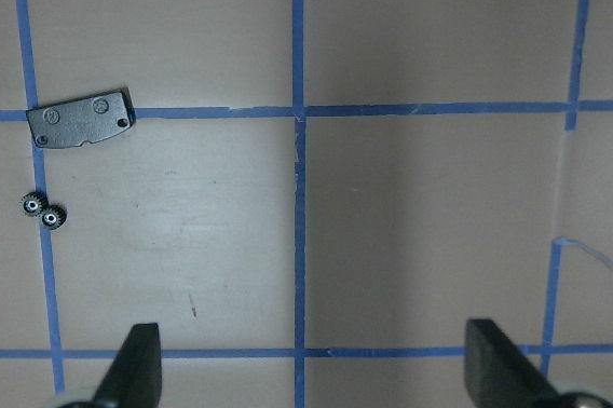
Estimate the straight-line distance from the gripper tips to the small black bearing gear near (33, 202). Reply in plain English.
Estimated at 37.9 centimetres.
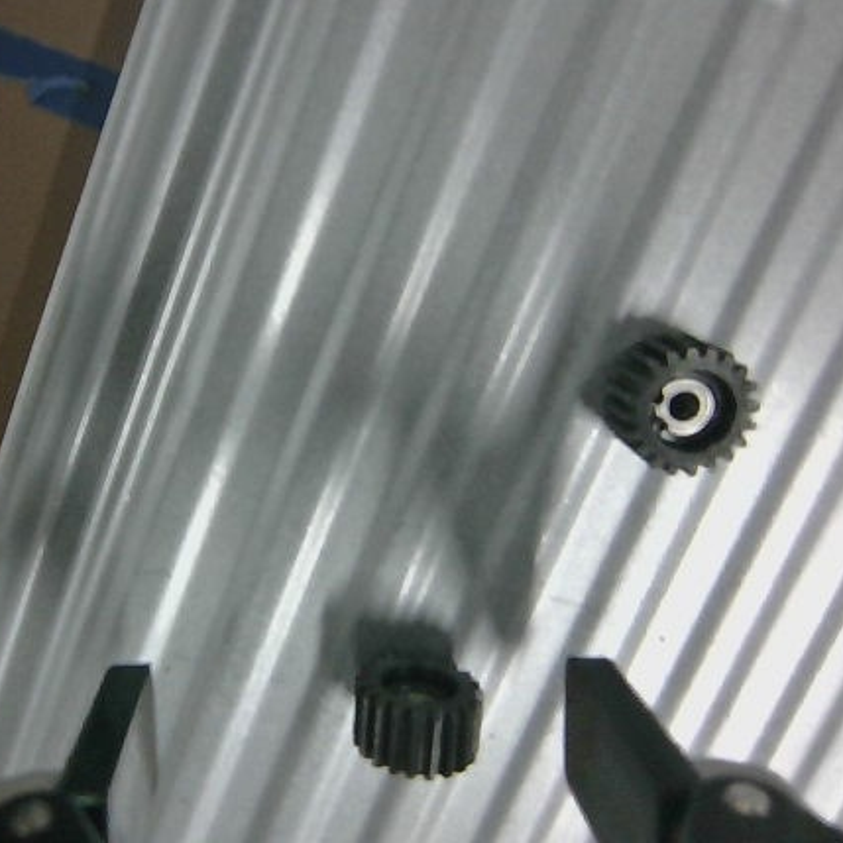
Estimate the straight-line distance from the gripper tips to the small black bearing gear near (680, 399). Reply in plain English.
Estimated at 7.5 centimetres.
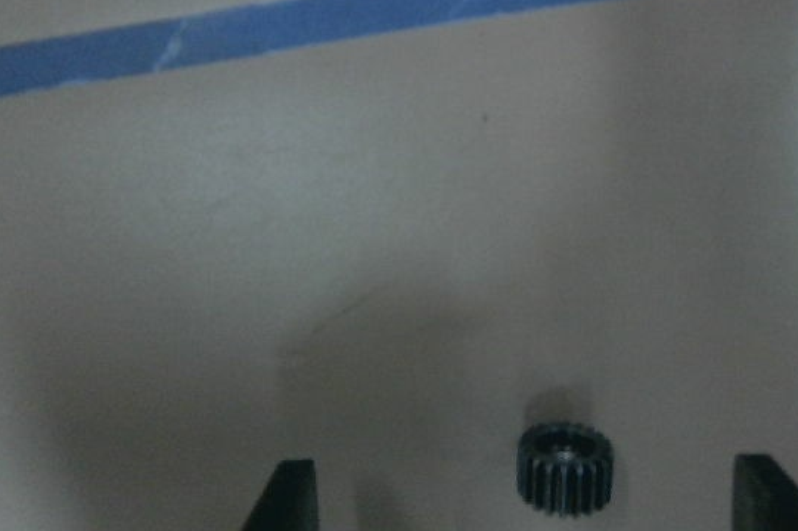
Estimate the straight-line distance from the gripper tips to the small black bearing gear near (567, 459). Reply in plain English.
Estimated at 1.3 centimetres.
